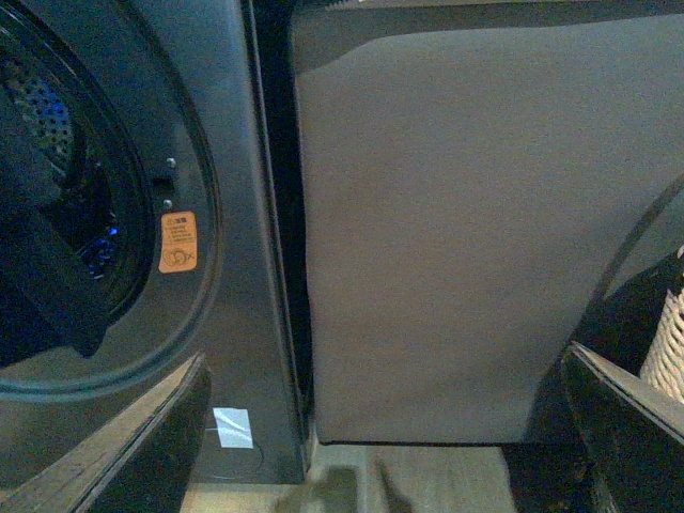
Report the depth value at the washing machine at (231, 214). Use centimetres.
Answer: 38.6
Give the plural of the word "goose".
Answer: Geese
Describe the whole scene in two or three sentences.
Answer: On the left is a grey machine with a round opening, dark fabric hanging out of it, and an orange sticker beside the opening. A smooth grey panel fills much of the middle and right, and part of a pale woven object shows at the right edge. Two dark gripper fingers reach in from the lower corners above a pale floor.
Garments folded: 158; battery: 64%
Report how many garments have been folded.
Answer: 158 garments
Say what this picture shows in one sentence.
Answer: A grey front-loading machine with dark fabric hanging from its round opening stands beside a large plain grey panel, with gripper fingers visible at the bottom.
